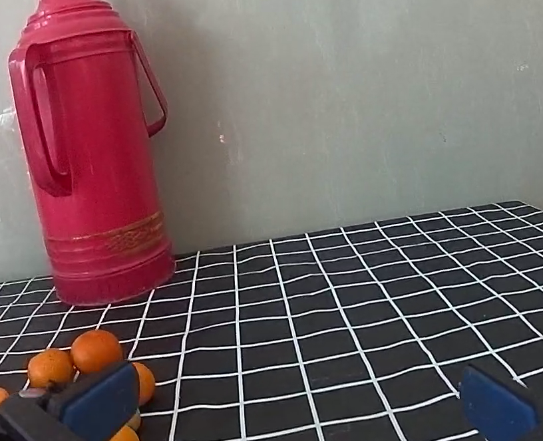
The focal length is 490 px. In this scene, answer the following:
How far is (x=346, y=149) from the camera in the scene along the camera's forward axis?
2.113 feet

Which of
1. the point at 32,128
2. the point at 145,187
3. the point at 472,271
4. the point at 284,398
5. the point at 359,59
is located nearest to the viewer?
the point at 284,398

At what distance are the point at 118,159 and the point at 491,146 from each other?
1.654 ft

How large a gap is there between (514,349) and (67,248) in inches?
17.28

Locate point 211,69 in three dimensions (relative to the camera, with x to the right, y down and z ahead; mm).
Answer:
(-76, -191, 605)

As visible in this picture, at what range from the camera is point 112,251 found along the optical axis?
505 millimetres

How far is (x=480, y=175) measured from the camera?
2.193 ft

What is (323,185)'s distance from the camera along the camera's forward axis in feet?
2.138

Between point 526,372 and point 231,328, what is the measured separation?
0.246 m

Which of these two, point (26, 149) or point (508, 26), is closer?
point (26, 149)

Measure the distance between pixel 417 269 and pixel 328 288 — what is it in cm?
9.5

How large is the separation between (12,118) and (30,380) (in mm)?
399

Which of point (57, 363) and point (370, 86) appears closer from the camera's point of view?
point (57, 363)

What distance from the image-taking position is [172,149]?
624 mm

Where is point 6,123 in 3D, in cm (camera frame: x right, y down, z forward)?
(-35.9, -13.5, 59.5)

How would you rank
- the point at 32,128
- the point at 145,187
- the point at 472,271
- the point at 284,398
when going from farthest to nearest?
the point at 145,187
the point at 472,271
the point at 32,128
the point at 284,398

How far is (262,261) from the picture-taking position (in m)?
0.570

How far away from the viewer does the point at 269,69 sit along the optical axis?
0.612 meters

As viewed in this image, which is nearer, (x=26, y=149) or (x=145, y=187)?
(x=26, y=149)

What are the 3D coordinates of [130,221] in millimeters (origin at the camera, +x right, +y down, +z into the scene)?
(-150, 0, 512)

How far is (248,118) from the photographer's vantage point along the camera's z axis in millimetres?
624

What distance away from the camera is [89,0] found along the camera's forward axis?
1.536ft

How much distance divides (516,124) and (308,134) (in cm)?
31.2
